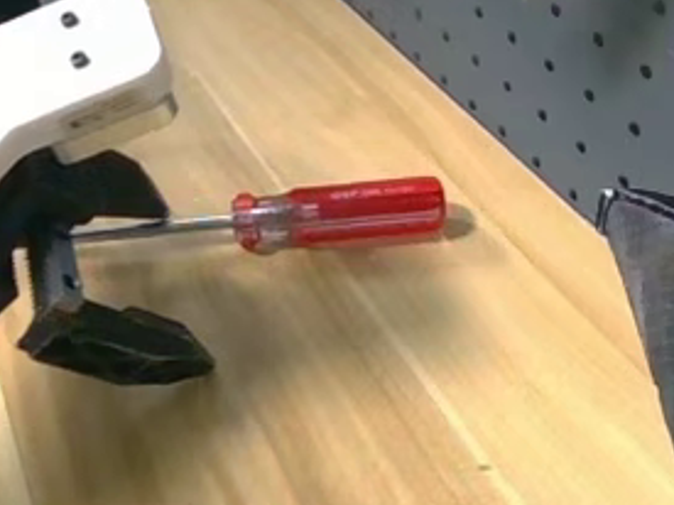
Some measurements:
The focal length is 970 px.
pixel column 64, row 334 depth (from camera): 307 mm
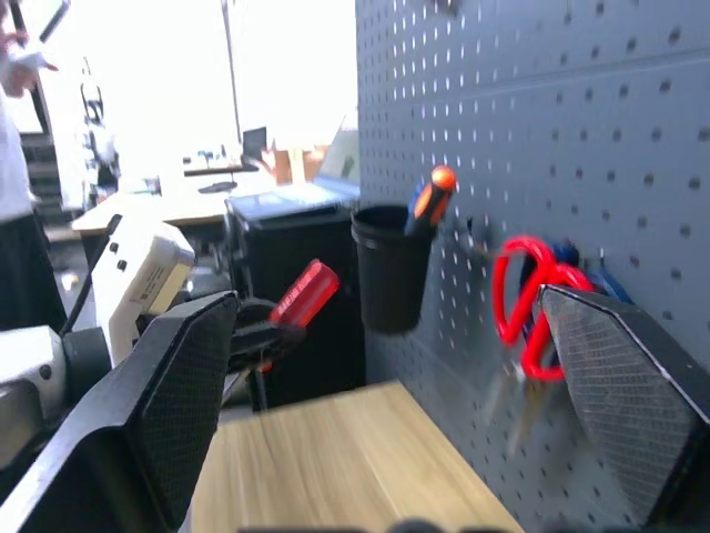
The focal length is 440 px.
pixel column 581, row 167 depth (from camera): 276 mm
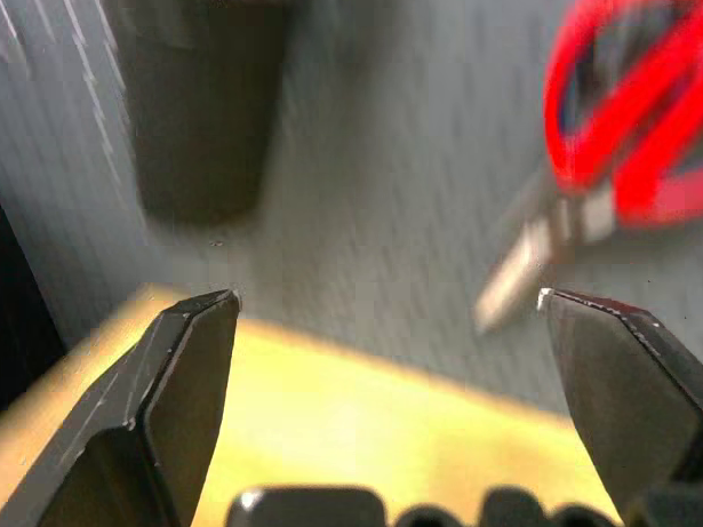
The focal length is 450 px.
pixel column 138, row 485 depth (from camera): 64 mm
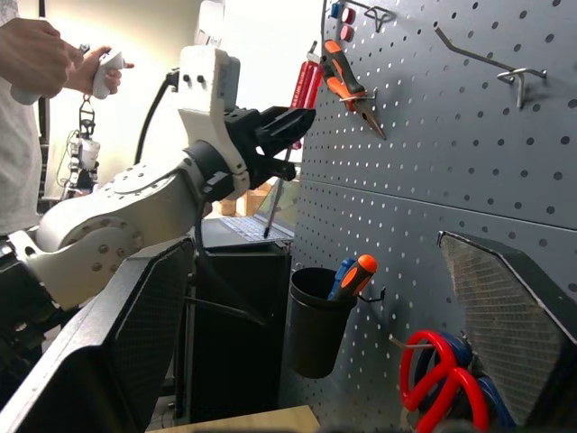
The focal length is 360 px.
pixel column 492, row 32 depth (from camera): 291 mm
